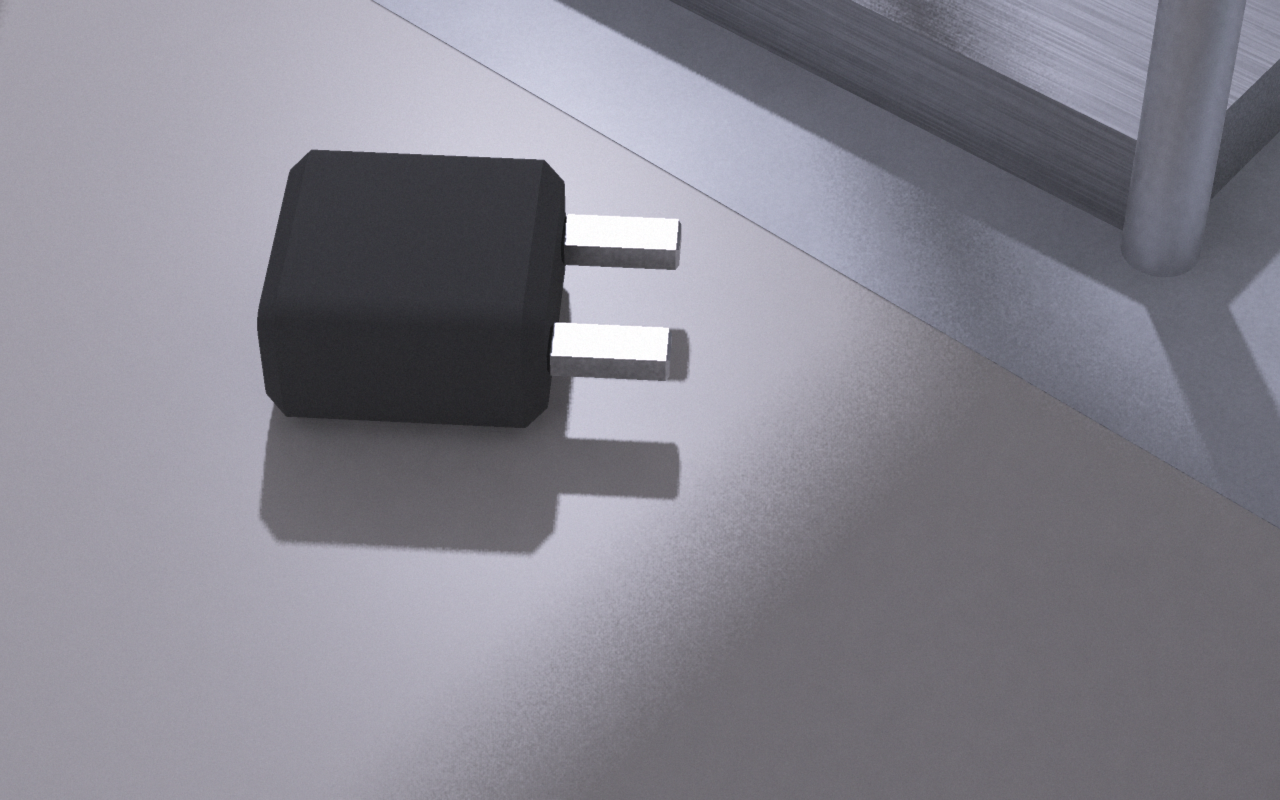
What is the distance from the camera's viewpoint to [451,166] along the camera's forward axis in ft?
1.369

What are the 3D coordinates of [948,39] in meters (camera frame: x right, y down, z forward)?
(0.046, -0.054, 0.443)

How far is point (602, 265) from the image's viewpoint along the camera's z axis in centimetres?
42.2

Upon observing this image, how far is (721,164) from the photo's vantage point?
45.0 centimetres

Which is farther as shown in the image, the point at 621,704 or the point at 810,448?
the point at 810,448

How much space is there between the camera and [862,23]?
0.451 metres

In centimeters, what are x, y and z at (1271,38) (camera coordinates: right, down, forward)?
(9.4, -5.4, 44.2)

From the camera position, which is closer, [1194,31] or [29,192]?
[1194,31]

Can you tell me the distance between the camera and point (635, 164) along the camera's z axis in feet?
1.478

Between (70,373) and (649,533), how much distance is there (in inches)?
3.44

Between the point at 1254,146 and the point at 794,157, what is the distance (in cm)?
7.0

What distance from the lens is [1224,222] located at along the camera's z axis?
0.441 meters

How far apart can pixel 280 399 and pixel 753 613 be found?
0.072 metres

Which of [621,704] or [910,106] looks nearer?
[621,704]

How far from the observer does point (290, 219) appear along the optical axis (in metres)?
0.411

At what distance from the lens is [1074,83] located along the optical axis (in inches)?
17.14
